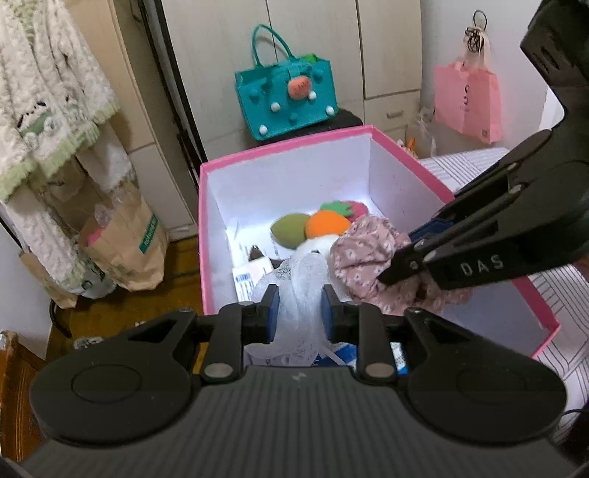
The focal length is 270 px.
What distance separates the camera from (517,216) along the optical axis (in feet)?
0.243

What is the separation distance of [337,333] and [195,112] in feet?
3.060

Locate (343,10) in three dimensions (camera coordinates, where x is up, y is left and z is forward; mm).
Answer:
(798, -170, 769)

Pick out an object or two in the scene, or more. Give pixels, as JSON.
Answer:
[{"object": "white mesh cloth", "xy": [302, 294]}]

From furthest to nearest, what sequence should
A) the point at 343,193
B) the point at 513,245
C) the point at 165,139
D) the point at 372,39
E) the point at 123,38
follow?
the point at 165,139, the point at 372,39, the point at 123,38, the point at 343,193, the point at 513,245

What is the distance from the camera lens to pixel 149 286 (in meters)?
0.903

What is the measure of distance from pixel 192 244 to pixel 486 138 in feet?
4.434

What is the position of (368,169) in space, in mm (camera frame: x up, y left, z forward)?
(72, -90, 334)

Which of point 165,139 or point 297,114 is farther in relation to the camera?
point 165,139

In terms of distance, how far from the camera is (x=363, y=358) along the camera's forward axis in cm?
6.6

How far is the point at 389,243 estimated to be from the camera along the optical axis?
0.166 metres

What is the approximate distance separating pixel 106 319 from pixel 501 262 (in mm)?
1386

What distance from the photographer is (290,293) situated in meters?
0.141

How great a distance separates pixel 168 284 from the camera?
44.07 inches

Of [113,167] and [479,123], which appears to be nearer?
[479,123]

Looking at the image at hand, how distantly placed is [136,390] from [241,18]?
0.972 m

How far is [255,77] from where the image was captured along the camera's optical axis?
2.563 feet

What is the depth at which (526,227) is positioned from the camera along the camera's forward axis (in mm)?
64
